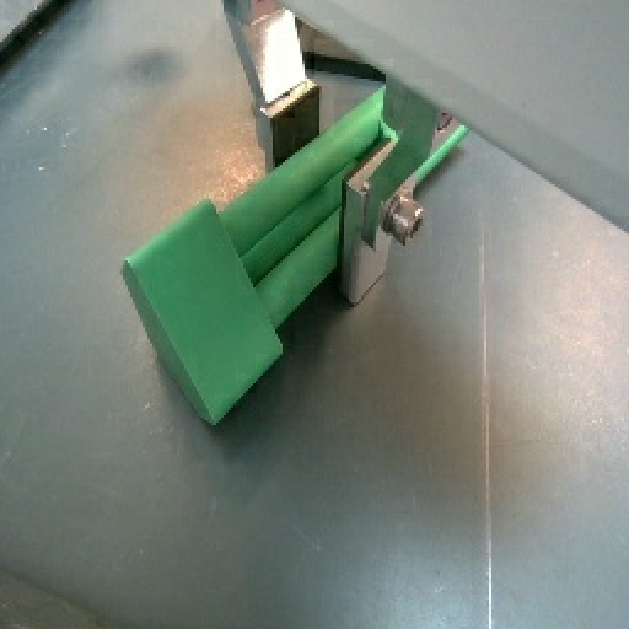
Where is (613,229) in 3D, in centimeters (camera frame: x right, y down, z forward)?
(12.8, -2.7, 15.9)

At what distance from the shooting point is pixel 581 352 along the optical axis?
13.2cm

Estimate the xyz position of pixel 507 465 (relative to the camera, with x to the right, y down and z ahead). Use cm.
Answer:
(6.0, 3.4, 11.5)

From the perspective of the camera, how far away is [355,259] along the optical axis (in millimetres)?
134

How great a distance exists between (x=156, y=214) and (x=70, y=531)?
94mm

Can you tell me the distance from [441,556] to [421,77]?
0.090 meters

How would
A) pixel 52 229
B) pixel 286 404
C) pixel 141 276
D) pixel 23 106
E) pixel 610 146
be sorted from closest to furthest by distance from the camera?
pixel 610 146 < pixel 141 276 < pixel 286 404 < pixel 52 229 < pixel 23 106

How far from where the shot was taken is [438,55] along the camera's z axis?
6.7 cm

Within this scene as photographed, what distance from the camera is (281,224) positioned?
0.141 meters

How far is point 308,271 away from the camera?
0.137m

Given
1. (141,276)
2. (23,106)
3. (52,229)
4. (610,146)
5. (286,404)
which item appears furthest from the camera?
(23,106)

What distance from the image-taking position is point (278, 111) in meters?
0.137

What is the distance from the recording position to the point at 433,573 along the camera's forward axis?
4.01 inches

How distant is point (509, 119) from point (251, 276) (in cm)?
9.1

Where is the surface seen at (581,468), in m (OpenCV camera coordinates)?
(0.083, 0.035, 0.115)

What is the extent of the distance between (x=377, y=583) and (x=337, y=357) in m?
0.053

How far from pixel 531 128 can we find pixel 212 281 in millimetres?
82

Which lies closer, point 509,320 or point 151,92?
point 509,320

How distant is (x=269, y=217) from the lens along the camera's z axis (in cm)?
13.2

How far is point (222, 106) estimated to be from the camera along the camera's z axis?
19.5cm

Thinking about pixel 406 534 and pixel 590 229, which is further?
pixel 590 229

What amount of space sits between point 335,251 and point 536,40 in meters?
0.093
